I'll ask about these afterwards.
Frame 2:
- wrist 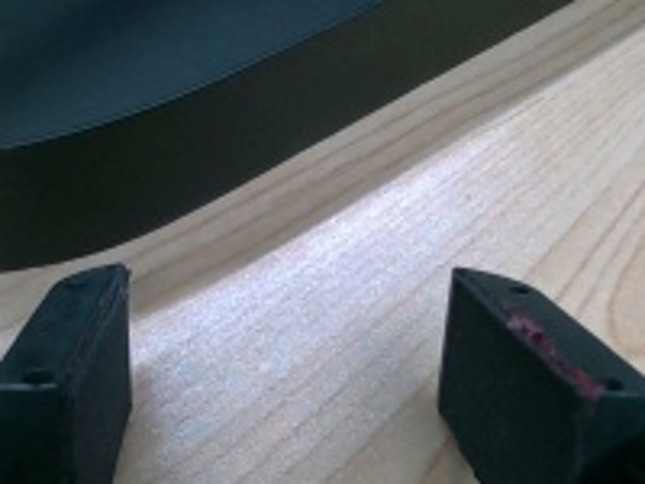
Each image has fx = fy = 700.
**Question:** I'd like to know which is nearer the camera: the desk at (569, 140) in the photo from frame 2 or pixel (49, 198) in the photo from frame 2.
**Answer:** pixel (49, 198) in the photo from frame 2

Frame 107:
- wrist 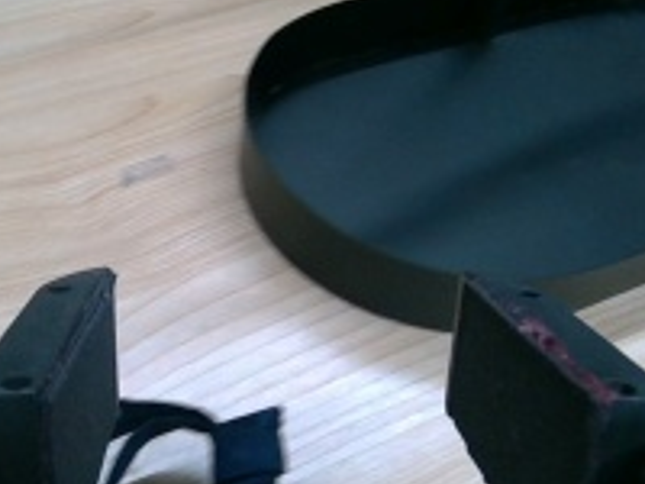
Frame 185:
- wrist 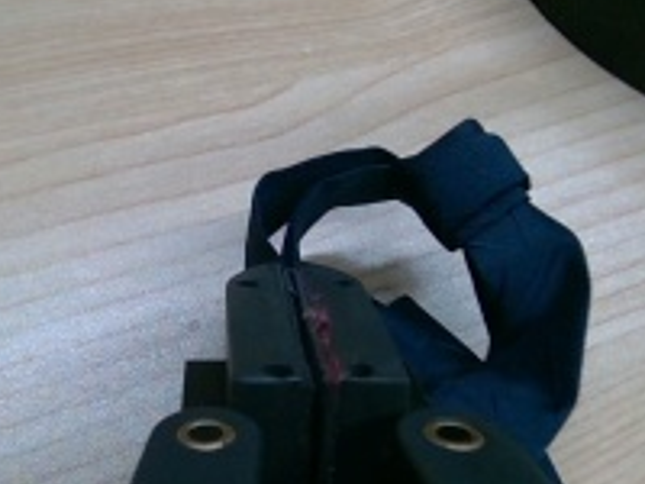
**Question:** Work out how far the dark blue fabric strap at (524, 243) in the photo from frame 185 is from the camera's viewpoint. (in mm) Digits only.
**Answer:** 104

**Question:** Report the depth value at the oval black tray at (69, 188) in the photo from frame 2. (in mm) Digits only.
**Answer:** 102

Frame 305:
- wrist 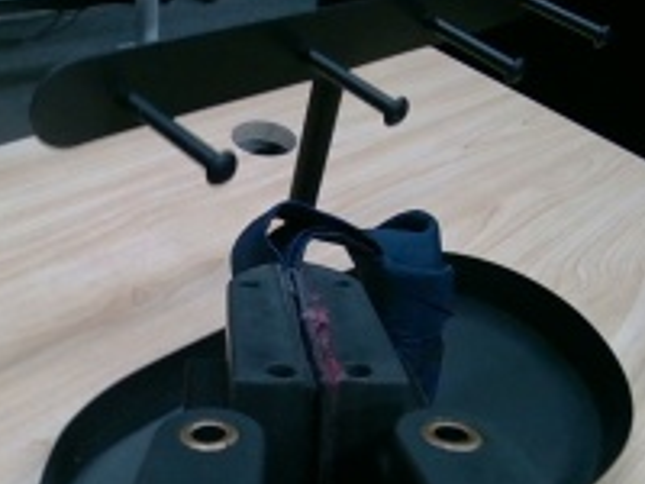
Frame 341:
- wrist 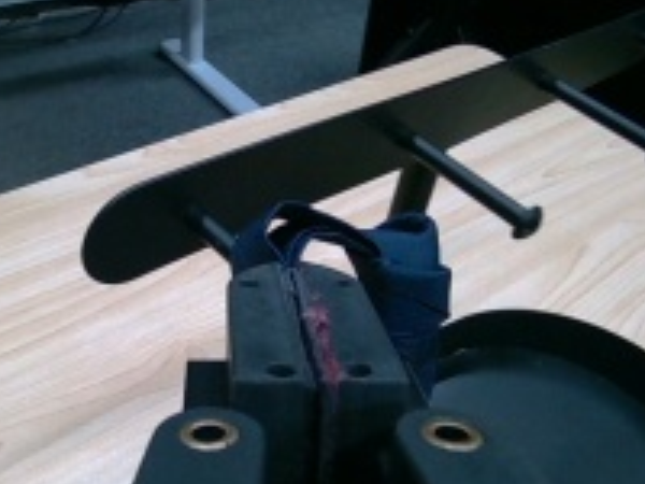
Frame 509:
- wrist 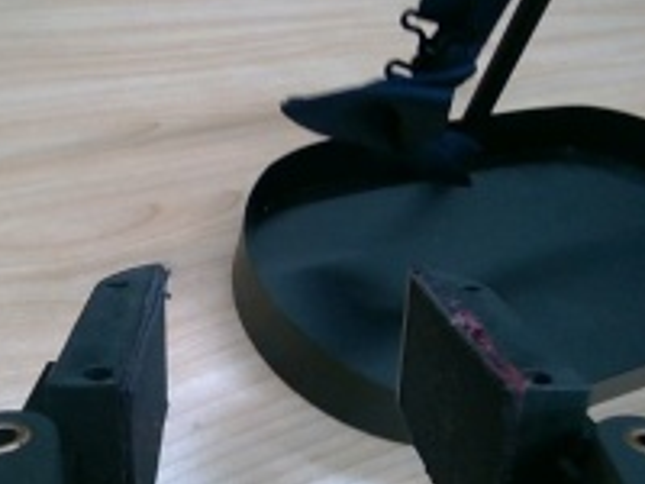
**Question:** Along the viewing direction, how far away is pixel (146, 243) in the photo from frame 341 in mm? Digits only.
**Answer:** 141

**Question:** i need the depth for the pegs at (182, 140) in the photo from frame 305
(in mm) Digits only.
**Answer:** 165

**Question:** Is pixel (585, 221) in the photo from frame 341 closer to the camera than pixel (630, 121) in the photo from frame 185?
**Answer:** No.

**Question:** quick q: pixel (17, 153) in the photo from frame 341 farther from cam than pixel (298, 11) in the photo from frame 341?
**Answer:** No.

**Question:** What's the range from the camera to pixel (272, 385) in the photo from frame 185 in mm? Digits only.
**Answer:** 76

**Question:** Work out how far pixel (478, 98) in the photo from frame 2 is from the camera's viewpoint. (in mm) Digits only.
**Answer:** 150

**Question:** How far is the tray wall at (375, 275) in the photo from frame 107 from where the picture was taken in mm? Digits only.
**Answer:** 224

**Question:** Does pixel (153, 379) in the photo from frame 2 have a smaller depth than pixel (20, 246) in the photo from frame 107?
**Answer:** Yes.

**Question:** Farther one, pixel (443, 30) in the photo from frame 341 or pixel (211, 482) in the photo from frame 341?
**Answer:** pixel (443, 30) in the photo from frame 341

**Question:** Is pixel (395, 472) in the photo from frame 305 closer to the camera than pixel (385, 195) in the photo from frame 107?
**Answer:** Yes.

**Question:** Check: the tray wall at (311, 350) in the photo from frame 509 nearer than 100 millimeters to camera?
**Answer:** No.

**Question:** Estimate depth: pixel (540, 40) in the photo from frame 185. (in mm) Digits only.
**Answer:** 187

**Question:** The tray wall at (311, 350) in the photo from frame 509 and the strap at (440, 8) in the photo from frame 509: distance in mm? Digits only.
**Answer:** 127

